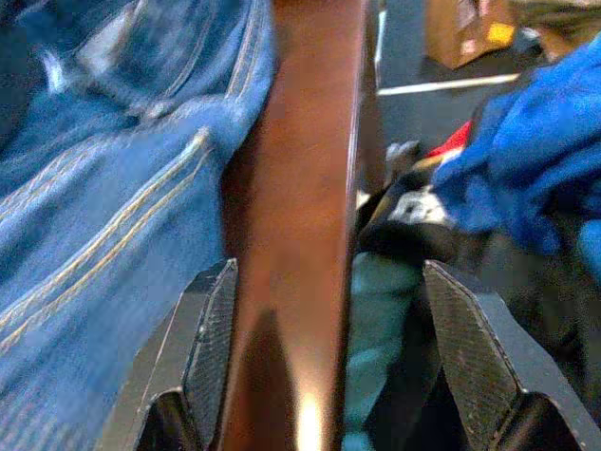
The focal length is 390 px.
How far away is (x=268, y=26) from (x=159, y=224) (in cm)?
20.8

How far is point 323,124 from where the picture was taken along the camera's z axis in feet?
0.682

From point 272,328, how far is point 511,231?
15.2 cm

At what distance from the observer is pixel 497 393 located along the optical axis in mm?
73

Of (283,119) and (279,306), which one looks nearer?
(279,306)

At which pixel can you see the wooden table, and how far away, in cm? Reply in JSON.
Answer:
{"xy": [300, 187], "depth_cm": 17.7}

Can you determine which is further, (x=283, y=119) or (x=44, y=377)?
(x=283, y=119)

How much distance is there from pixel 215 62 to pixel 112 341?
189 millimetres

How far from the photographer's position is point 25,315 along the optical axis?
0.339 feet

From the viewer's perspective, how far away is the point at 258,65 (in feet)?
0.826

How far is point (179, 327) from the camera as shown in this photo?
0.078 metres

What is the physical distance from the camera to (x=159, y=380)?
0.067 metres

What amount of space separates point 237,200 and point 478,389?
0.126 m

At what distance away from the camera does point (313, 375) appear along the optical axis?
11.5 cm

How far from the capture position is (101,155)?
0.149 metres

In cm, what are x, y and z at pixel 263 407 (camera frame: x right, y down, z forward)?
(-1.1, 5.2, 11.1)

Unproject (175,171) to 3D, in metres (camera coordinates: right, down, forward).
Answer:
(-0.047, -0.020, 0.144)

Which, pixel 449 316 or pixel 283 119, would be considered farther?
pixel 283 119
